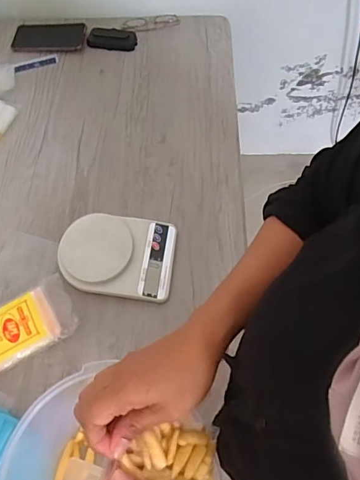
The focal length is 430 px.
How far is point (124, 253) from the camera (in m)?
0.675
